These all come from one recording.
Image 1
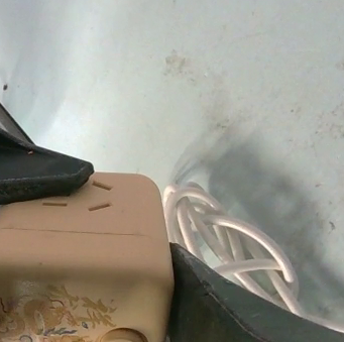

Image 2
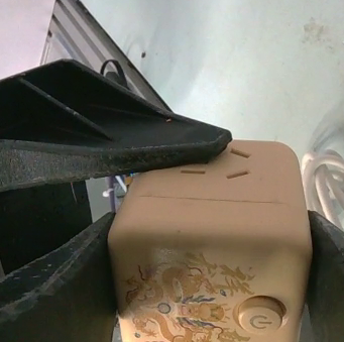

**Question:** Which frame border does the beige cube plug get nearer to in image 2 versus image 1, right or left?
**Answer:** Right

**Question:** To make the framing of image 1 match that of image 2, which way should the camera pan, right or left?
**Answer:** Left

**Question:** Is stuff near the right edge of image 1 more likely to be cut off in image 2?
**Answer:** Yes

